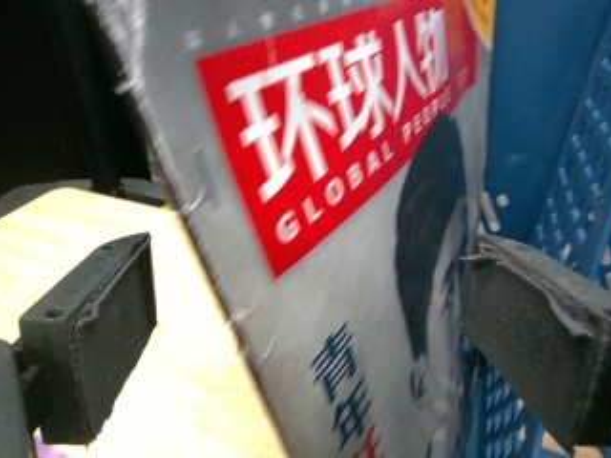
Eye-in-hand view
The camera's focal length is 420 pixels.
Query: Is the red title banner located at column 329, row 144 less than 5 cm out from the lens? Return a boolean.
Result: False
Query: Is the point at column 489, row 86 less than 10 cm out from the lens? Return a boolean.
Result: False
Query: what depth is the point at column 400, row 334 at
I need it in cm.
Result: ~14.6 cm
